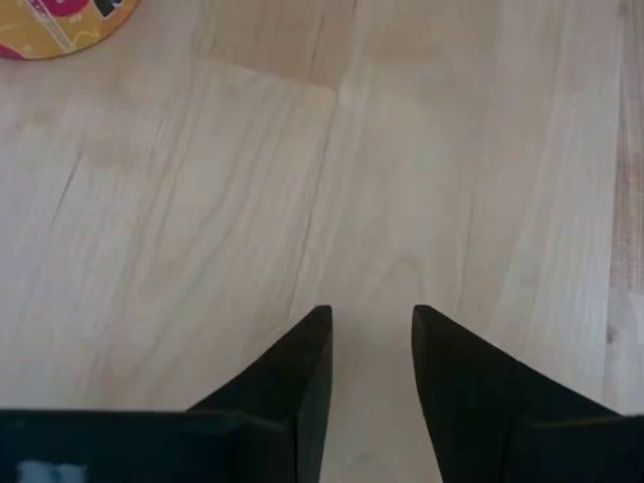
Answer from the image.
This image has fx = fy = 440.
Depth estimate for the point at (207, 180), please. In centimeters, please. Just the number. 12.6
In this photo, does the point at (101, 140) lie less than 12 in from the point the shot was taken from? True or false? true
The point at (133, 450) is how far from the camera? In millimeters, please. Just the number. 36
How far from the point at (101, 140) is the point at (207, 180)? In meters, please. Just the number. 0.032
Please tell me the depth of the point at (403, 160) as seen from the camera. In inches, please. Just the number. 5.3
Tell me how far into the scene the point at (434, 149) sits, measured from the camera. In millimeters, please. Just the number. 137
